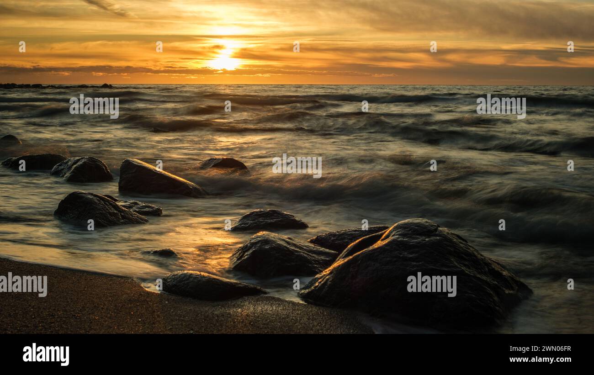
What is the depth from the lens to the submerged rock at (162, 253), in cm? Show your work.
Edges: (142, 252), (176, 252)
Actual span across the view ≈ 37.5 cm
Span in pixels = 176 - 142 = 34 px
Focal length ≈ 500 px
Distance = focal length × actual span / span in pixels = 500 × 37.5 / 34 = 551.5 cm
